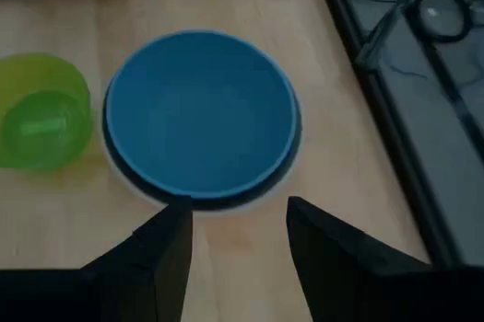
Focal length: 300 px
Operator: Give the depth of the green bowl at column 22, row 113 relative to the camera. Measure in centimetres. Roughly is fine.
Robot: 32 centimetres.
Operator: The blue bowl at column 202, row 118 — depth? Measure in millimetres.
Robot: Looks like 274 millimetres.
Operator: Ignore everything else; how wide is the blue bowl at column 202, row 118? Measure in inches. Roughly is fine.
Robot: It measures about 6 inches.
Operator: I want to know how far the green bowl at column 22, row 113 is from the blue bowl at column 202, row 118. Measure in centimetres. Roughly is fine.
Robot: The distance is about 20 centimetres.
